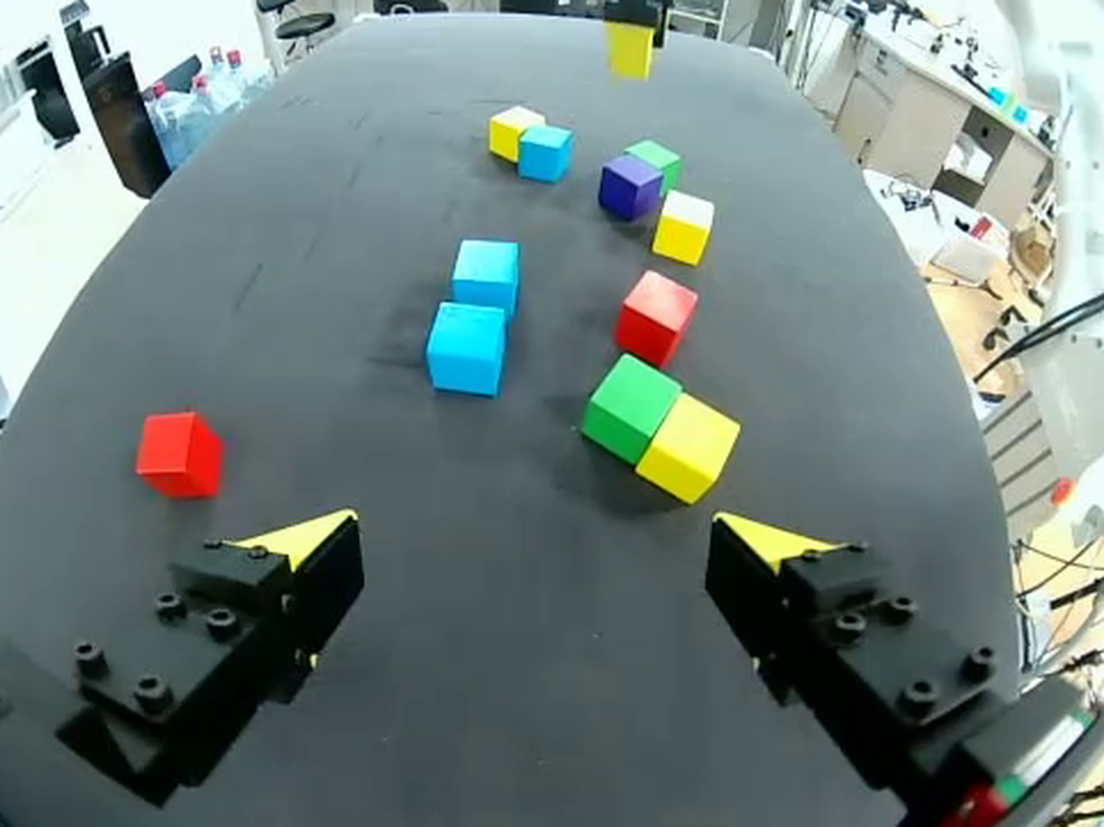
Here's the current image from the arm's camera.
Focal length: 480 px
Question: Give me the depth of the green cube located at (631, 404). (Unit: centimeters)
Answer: 19.5 centimeters

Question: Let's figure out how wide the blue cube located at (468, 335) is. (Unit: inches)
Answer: 1.3 inches

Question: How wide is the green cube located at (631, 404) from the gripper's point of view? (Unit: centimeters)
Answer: 2.8 centimeters

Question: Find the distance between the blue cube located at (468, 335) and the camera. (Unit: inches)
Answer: 8.3 inches

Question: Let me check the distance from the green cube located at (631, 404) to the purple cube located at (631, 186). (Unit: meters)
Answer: 0.161 meters

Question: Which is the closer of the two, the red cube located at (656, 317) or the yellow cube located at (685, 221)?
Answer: The red cube

